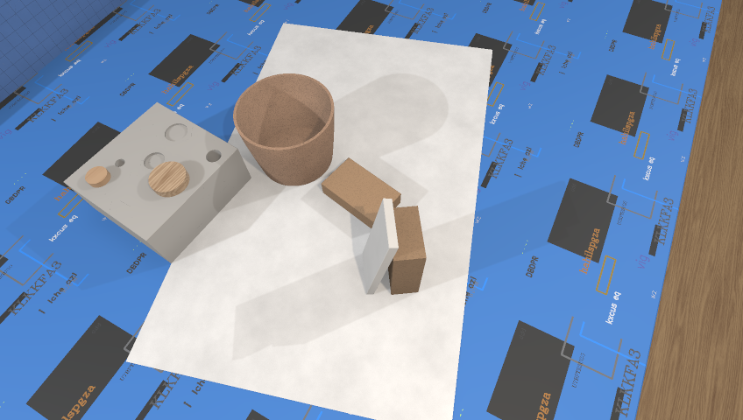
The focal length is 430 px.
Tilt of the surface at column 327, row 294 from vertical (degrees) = 90
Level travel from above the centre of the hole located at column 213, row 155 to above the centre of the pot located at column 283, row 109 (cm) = 11.0
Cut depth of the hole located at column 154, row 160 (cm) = 0.4
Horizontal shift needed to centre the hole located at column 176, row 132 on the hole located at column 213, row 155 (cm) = 7.3
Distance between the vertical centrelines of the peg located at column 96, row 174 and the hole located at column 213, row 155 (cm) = 14.9
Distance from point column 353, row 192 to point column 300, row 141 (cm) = 14.2
